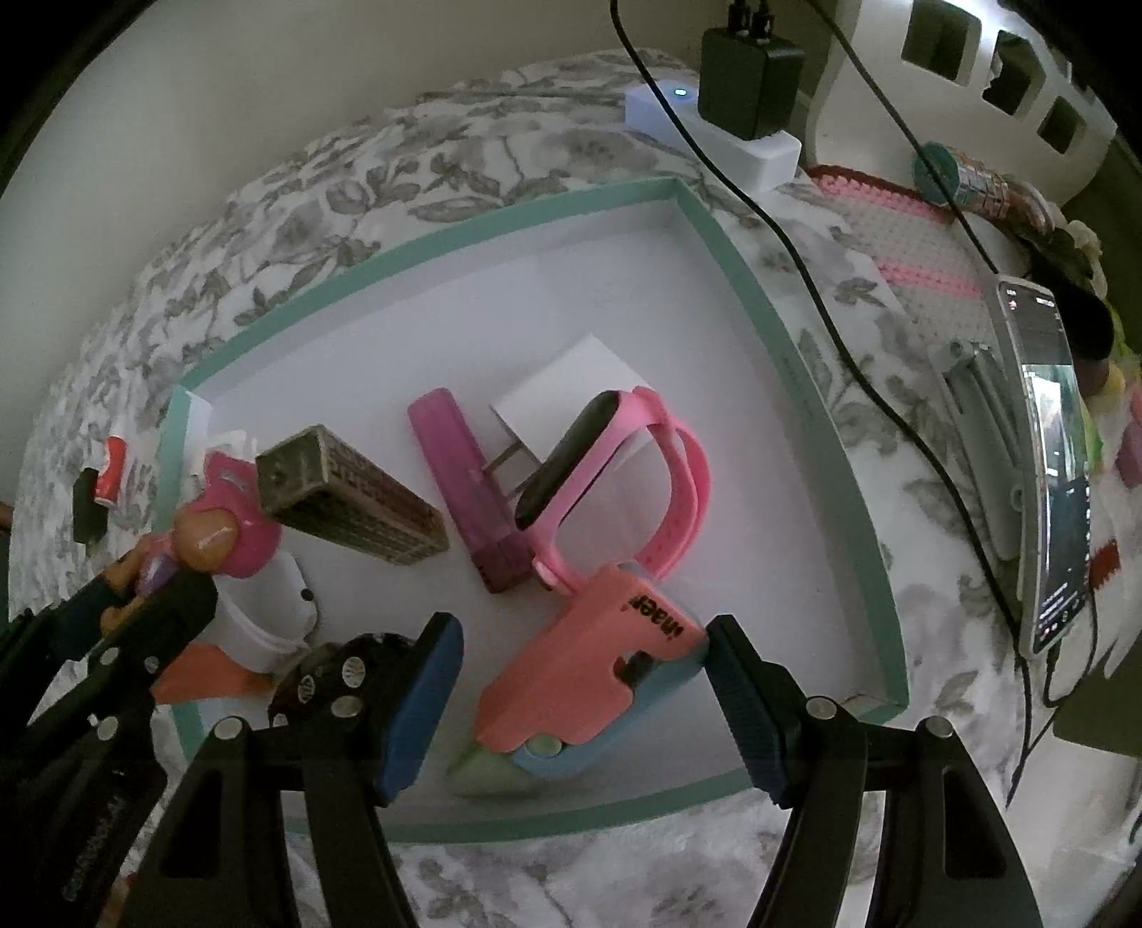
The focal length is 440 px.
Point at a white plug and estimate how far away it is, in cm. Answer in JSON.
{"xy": [572, 386], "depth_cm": 13.4}
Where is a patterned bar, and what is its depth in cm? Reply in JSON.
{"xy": [350, 492], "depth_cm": 8.7}
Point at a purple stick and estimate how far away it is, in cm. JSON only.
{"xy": [464, 472], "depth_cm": 15.1}
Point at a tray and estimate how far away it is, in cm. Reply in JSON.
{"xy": [761, 464], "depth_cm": 14.9}
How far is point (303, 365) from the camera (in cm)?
18.4
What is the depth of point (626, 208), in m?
0.169
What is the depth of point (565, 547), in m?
0.150
